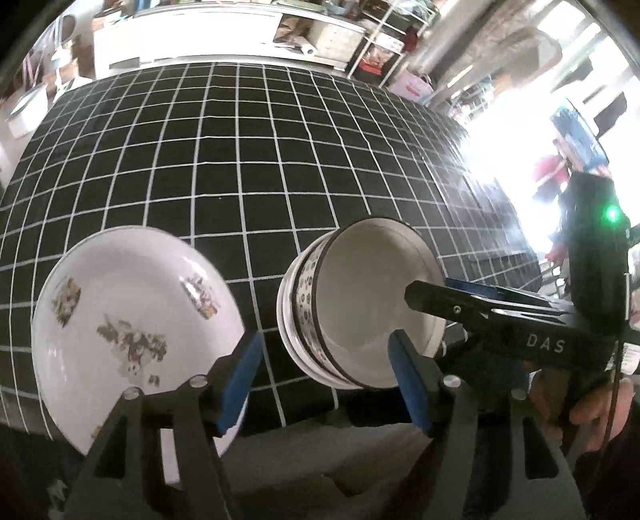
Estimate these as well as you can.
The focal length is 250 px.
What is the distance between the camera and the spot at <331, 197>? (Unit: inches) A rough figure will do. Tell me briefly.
11 inches from the camera.
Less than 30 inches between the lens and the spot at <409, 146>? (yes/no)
yes
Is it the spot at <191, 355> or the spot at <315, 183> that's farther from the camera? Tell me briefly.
The spot at <315, 183>, I'd say.
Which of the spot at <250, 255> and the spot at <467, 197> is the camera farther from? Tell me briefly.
I'd go with the spot at <467, 197>.
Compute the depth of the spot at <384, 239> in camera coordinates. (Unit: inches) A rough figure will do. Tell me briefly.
About 6 inches.
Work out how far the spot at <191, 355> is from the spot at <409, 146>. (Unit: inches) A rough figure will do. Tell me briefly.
Roughly 18 inches in a straight line.
